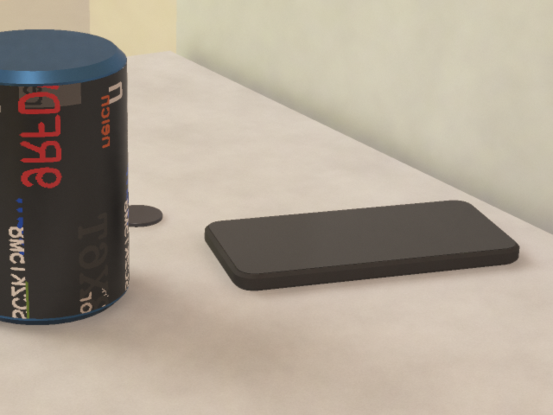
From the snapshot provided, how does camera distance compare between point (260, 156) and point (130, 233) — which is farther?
point (260, 156)

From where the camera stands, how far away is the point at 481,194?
74.9 cm

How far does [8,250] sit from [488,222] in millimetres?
243

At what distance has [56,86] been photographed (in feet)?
1.772

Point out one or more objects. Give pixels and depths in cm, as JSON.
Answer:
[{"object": "coin", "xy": [143, 215], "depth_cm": 69.2}]

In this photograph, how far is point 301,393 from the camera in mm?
532

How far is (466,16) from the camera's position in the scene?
2.407 ft

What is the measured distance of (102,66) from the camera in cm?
55.4

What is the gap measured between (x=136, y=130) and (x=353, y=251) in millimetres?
227

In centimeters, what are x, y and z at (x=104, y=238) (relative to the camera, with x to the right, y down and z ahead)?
(-7.2, 1.3, 57.7)

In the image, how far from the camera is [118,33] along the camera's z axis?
2.180 meters

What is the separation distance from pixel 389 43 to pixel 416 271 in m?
0.199

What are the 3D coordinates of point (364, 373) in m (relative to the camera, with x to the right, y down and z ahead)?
(0.035, 0.066, 0.548)

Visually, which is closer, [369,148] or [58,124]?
[58,124]

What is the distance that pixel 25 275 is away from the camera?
1.860 feet

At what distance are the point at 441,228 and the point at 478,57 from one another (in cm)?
11.1

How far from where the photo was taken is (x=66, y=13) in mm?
4910

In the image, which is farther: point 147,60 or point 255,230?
point 147,60
